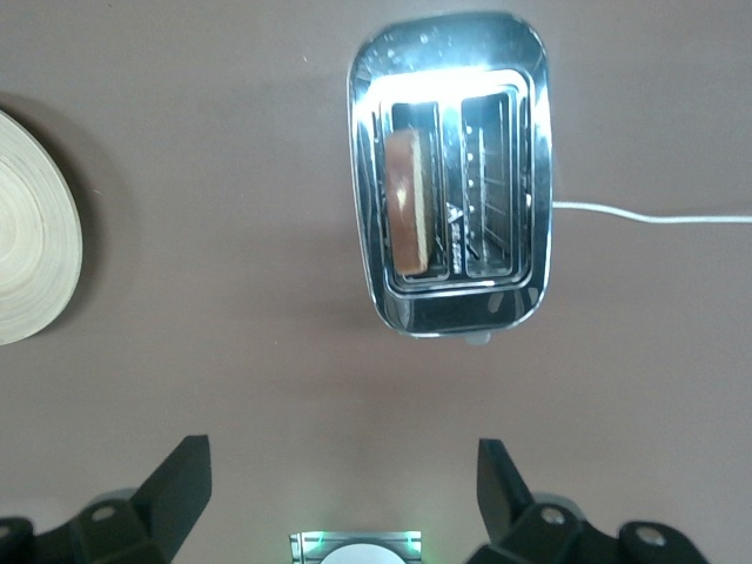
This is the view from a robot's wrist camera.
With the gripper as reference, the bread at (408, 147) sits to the right.
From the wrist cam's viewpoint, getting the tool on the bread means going up.
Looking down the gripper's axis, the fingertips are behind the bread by 0.162 m.
